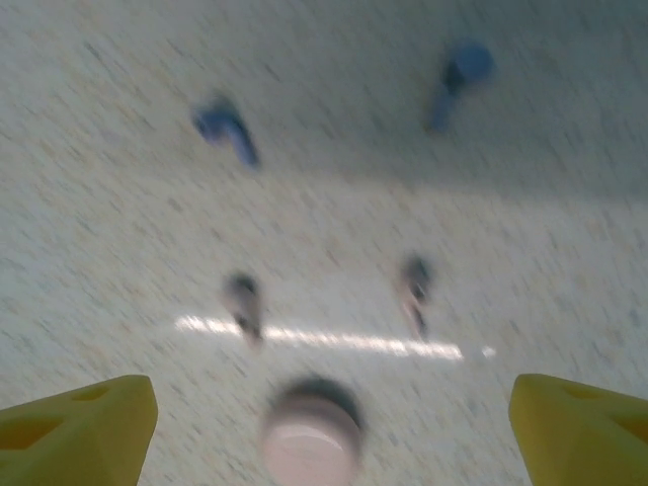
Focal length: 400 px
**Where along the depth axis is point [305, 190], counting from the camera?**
It's about 17.0 cm away.

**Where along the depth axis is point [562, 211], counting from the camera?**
It's about 15.6 cm away.

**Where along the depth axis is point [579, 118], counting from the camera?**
It's about 14.7 cm away.

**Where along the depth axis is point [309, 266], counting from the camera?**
It's about 17.8 cm away.

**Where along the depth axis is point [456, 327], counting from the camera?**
It's about 17.3 cm away.

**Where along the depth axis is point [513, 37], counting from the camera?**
It's about 14.5 cm away.

